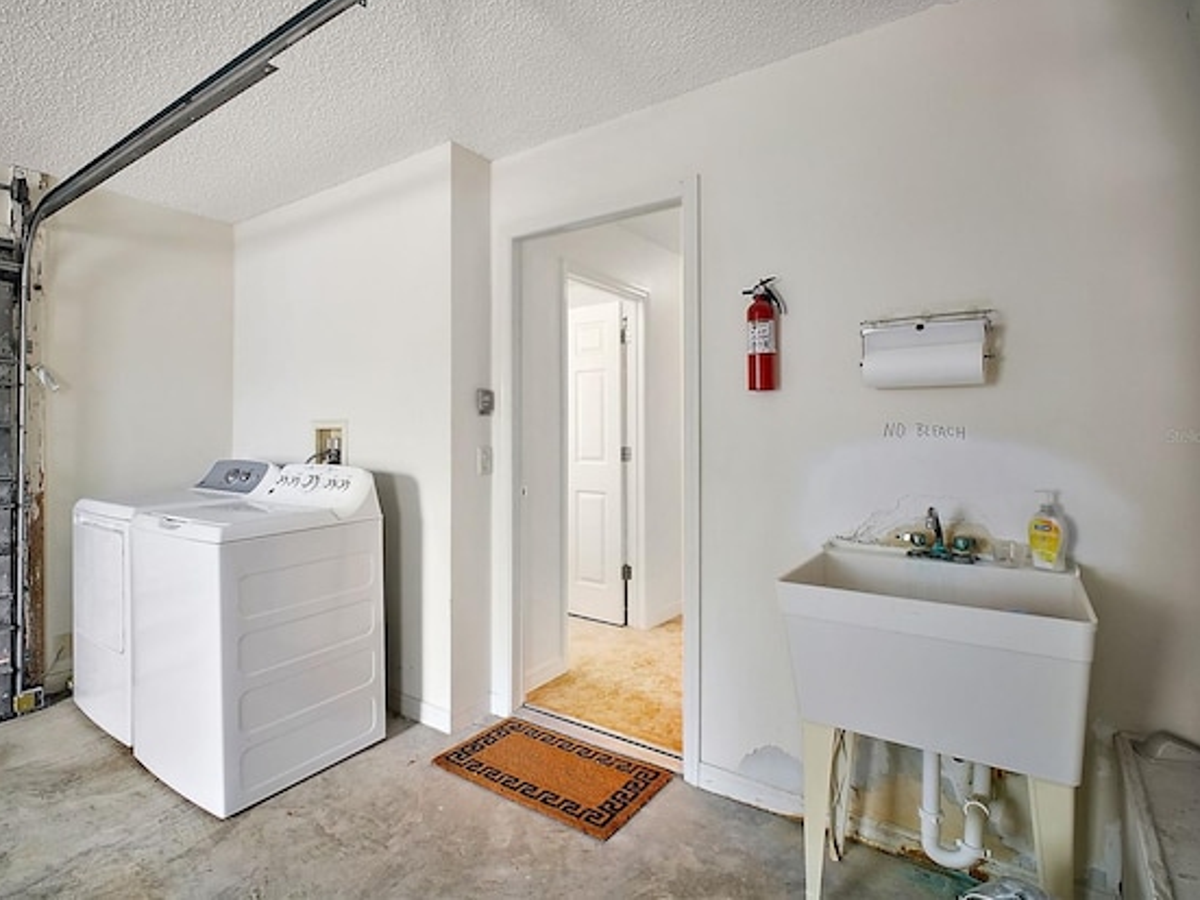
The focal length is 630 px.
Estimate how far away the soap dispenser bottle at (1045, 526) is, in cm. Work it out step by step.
Endpoints: (1047, 490), (1047, 570)
Real size ~ 19.5 cm
Apparent size = 570 - 490 = 80 px
Depth = focal length * real size / apparent size = 630 * 19.5 / 80 = 153.6 cm
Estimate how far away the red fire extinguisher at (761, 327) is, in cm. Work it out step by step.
Endpoints: (763, 278), (767, 392)
Real size ~ 35.8 cm
Apparent size = sqrt((767 - 763)**2 + (392 - 278)**2) = 114 px
Depth = focal length * real size / apparent size = 630 * 35.8 / 114 = 197.8 cm
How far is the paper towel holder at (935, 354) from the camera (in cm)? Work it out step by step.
Endpoints: (860, 351), (995, 346)
Real size ~ 36.5 cm
Apparent size = sqrt((995 - 860)**2 + (351 - 346)**2) = 135 px
Depth = focal length * real size / apparent size = 630 * 36.5 / 135 = 170.3 cm
